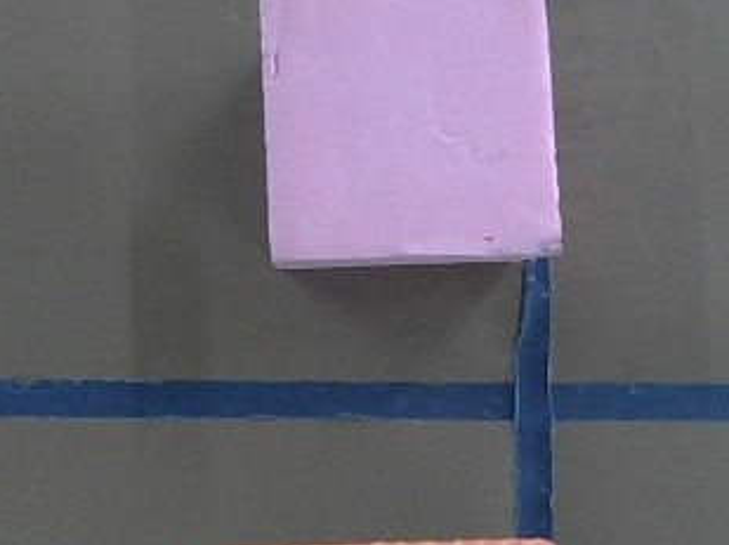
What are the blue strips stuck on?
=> The blue strips are on a dark grey surface.
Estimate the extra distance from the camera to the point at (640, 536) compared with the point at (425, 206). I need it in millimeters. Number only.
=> 59
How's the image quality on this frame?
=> It's a bit soft and grainy, but the main shapes are clear.
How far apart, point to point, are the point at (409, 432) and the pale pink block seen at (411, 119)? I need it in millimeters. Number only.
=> 93
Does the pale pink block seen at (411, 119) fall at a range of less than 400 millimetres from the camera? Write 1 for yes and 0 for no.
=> 1
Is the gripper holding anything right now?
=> No gripper visible, so can't tell
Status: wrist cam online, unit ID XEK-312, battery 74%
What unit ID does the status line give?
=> The unit ID is XEK-312.
